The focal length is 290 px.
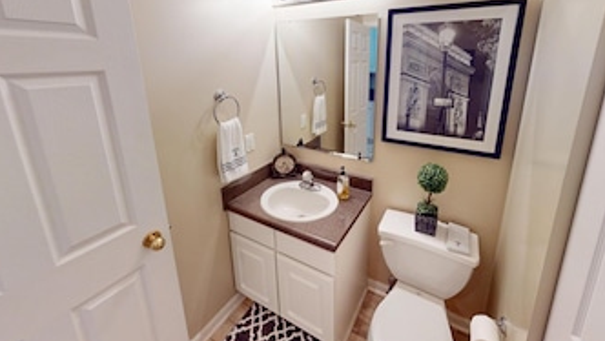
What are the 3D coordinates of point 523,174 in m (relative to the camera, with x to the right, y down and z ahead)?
(0.89, -0.01, 1.08)

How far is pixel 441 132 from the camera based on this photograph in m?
1.37

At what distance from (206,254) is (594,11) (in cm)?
182

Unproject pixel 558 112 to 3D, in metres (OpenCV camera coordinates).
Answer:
(0.75, -0.18, 0.74)

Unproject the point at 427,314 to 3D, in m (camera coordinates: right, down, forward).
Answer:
(0.61, 0.61, 1.45)

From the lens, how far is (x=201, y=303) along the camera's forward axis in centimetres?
181

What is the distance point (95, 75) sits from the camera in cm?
90

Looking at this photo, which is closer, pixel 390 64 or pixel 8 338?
pixel 8 338

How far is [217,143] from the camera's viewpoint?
157 centimetres

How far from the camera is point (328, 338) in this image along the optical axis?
1.67 metres

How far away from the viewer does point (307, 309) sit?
1682 mm

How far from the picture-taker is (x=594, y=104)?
576mm

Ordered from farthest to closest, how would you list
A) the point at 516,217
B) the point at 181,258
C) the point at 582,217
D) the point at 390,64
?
the point at 181,258 > the point at 390,64 > the point at 516,217 > the point at 582,217

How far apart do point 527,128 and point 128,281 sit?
159 cm

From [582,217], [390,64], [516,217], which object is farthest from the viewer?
[390,64]

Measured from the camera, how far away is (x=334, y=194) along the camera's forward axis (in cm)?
174

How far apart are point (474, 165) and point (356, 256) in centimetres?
78

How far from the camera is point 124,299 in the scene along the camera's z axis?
1209mm

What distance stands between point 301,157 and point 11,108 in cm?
135

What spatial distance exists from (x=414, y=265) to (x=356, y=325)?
55 centimetres

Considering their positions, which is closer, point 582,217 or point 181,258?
point 582,217

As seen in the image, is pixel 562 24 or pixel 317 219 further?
pixel 317 219

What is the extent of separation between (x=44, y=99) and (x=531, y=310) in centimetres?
144
